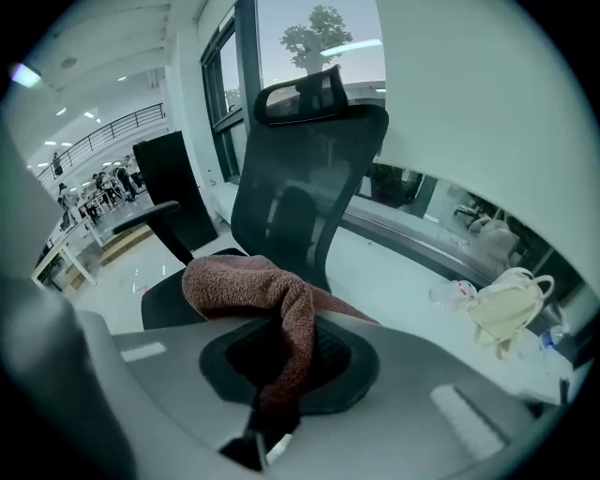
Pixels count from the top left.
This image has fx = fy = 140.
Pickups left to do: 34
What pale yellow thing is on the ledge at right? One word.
Bag
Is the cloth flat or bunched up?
Bunched up
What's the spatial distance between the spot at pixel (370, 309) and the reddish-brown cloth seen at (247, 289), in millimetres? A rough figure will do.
about 447 mm
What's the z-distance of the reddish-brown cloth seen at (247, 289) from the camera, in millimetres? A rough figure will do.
about 94 mm
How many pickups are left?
There are 34 pickups left.
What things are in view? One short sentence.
There are black office chairs, a brown cloth, a pale yellow bag, windows, a tree outside and people in the background.
